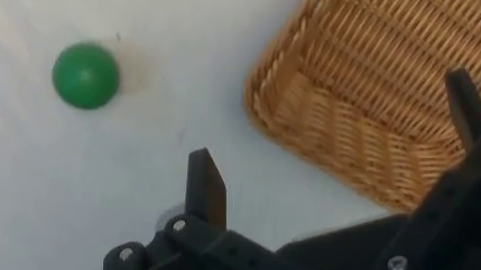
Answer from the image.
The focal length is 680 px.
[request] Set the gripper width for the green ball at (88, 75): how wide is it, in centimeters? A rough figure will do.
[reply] 4cm
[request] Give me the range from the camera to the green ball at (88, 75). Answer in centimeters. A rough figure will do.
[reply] 44cm
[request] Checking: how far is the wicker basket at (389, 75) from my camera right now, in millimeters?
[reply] 452mm
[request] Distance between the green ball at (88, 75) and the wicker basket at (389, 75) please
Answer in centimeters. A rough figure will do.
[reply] 20cm
